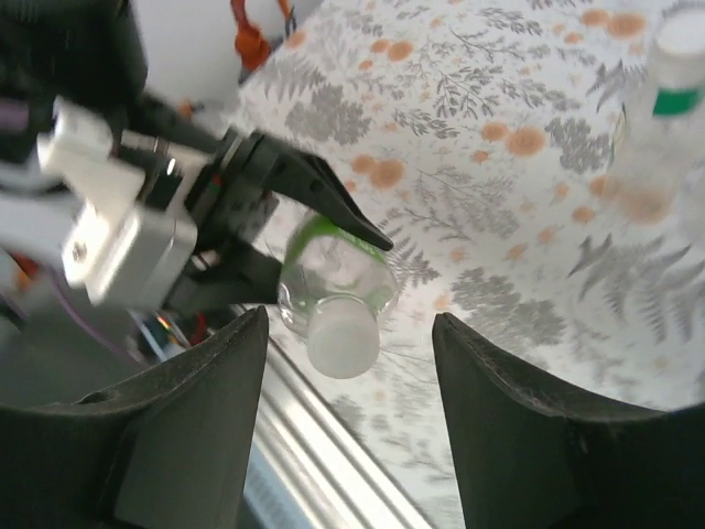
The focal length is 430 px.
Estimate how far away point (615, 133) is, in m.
0.470
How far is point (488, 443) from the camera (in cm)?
8.7
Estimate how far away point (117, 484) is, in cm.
5.9
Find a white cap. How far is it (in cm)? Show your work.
Location: (344, 331)
Edges: (307, 337), (379, 337)
Size in the image = 379 - 307 = 72 px
Actual size ≈ 3.2 cm
Depth = focal length × actual size / size in the image = 430 × 3.2 / 72 = 19.1 cm
